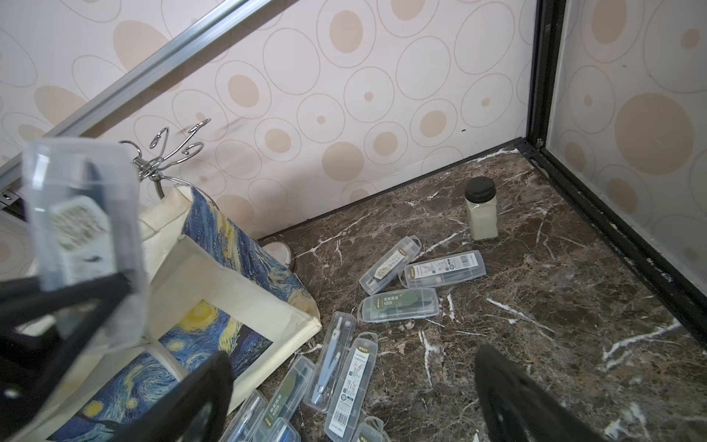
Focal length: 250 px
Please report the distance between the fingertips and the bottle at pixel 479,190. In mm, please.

The distance separating the bottle at pixel 479,190 from the fingertips is 349 mm.

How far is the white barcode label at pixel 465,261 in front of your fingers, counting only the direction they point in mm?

For the fingertips to be even with the white barcode label at pixel 465,261, the arm must advance 273 mm.

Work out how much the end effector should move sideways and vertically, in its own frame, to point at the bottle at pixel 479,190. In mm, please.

The alignment correction needed for the bottle at pixel 479,190 in the gripper's own frame is 189 mm right and 42 mm down.

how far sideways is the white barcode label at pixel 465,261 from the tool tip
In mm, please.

Lining my fingers up with the white barcode label at pixel 465,261 takes a sideways move of 182 mm right.

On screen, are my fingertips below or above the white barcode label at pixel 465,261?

In the photo, the fingertips are below the white barcode label at pixel 465,261.

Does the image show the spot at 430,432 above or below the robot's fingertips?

In the image, the spot at 430,432 is below the robot's fingertips.

